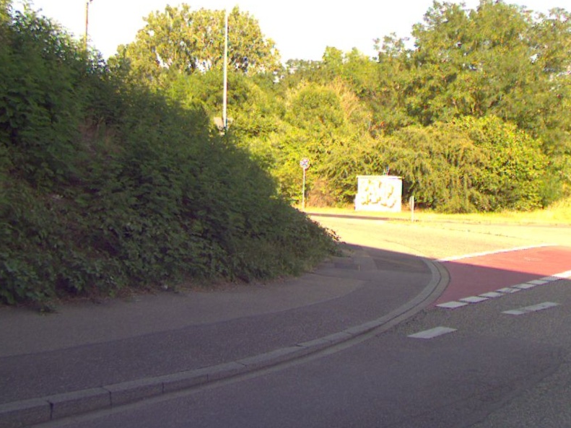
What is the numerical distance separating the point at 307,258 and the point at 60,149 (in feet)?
16.4

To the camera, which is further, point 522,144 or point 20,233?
point 522,144

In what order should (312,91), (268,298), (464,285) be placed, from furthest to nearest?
(312,91) → (464,285) → (268,298)

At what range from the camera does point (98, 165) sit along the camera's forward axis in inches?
404

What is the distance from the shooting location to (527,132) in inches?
1751

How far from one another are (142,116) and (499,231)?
17.4 m

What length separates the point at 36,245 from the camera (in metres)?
8.60

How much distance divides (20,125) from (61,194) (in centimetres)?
147

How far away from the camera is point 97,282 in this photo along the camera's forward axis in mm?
8012

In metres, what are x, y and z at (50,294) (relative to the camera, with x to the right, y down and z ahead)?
(-2.59, 0.86, 7.73)

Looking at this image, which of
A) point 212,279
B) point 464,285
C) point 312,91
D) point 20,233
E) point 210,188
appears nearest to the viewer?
point 20,233

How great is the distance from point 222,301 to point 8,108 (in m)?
4.67

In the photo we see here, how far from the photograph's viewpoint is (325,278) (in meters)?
11.8

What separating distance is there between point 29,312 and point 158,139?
4.73 metres

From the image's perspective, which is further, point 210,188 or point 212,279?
point 210,188

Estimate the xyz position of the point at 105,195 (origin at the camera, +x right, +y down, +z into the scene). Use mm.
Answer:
(-2529, -242, 9846)

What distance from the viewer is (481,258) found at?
16.1 metres

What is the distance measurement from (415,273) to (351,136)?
36765 mm

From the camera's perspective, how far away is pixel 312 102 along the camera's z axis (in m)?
51.1

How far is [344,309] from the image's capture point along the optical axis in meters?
8.98

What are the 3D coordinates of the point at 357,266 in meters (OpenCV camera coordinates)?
(1.32, 0.94, 13.56)

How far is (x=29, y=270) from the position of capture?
295 inches

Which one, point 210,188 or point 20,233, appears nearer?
point 20,233
